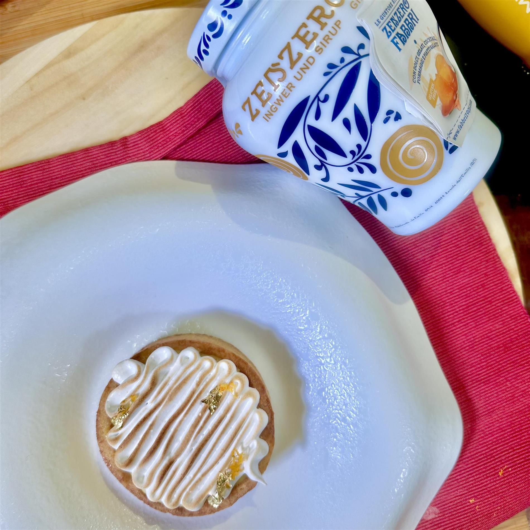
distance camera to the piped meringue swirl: 9.3 inches
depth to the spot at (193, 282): 9.5 inches
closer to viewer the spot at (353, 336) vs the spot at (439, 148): the spot at (439, 148)
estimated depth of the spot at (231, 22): 6.8 inches
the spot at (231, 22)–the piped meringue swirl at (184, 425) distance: 6.0 inches
